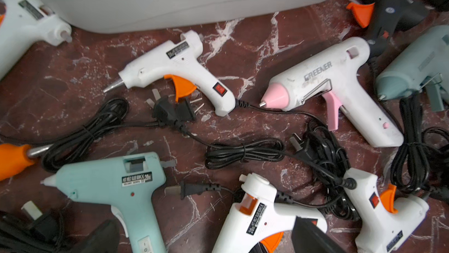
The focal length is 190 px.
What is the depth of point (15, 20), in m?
0.195
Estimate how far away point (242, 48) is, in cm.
25.9
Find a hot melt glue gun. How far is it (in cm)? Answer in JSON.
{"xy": [29, 24], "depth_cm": 19.6}
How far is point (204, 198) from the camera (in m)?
0.209
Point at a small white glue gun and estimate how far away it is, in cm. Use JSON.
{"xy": [391, 218], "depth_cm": 20.5}
